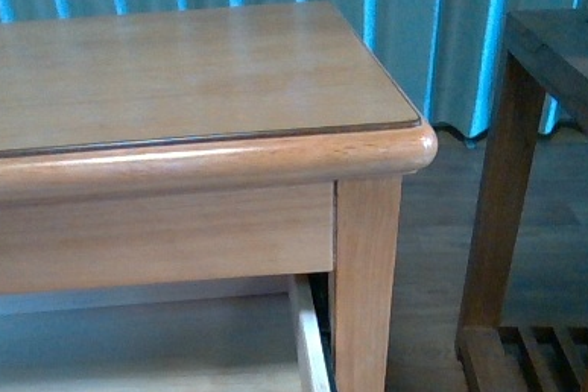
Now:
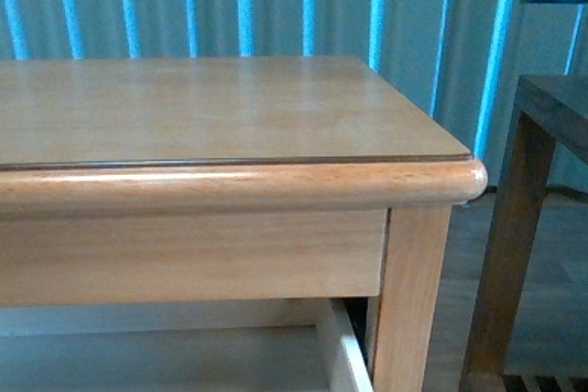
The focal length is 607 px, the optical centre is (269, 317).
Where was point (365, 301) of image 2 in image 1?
[324, 274]
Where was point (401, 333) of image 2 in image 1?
[360, 307]
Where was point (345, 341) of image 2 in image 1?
[304, 316]
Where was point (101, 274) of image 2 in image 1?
[42, 262]
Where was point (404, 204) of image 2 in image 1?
[350, 176]
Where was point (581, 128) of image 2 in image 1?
[563, 72]
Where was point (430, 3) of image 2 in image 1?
out of view
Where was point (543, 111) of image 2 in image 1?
[527, 53]
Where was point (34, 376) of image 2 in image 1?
[3, 357]
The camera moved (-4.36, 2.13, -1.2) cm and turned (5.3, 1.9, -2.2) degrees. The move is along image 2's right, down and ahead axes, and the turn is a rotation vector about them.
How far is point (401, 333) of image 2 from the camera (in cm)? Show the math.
Same point in image 1: (360, 307)
Lens distortion: small
Without the rotation = (360, 307) rotated by (-5.3, -1.9, 2.2) degrees = (339, 366)
Shift in x = 339 - 401 = -62 px
Pixels from centre = 339 - 269 = 70 px
Depth = (focal length * move right - pixels from centre * move ahead) / shift = (607 * (-4.36) - 70 * (-1.2)) / (-62) = (-2646.52 - (-84)) / (-62) = -2562.52 / (-62) = 41.3 cm
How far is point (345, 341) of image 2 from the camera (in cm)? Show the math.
Same point in image 1: (304, 316)
Lens distortion: small
Without the rotation = (304, 316) rotated by (-5.3, -1.9, 2.2) degrees = (283, 373)
Shift in x = 283 - 345 = -62 px
Pixels from centre = 283 - 269 = 14 px
Depth = (focal length * move right - pixels from centre * move ahead) / shift = (607 * (-4.36) - 14 * (-1.2)) / (-62) = (-2646.52 - (-16.8)) / (-62) = -2629.72 / (-62) = 42.4 cm
